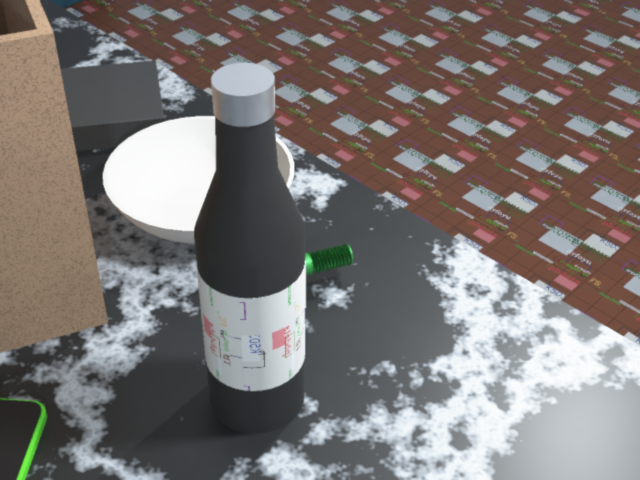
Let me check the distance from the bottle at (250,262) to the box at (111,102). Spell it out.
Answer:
Thirty-seven centimetres.
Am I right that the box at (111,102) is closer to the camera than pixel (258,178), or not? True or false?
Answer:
False.
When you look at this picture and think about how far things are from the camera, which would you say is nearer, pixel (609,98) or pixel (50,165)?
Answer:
Pixel (50,165).
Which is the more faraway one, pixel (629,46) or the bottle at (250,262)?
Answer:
Pixel (629,46).
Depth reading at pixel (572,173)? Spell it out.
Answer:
Two hundred twenty-four centimetres.
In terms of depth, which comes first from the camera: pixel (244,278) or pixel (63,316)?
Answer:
Pixel (244,278).
